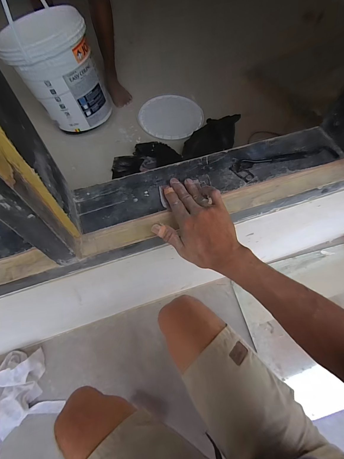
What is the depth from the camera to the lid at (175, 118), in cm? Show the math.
Edges: (138, 117), (204, 117)
Physical span across the view ≈ 31.6 cm
Apparent span = 204 - 138 = 66 px
Focal length ≈ 240 px
Depth = focal length * physical span / apparent span = 240 * 31.6 / 66 = 114.9 cm
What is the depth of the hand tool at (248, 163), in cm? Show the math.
Edges: (234, 174), (333, 149)
Physical span across the view ≈ 19.5 cm
Apparent span = sqrt((333 - 234)^2 + (174 - 149)^2) = 102 px
Depth = focal length * physical span / apparent span = 240 * 19.5 / 102 = 45.9 cm
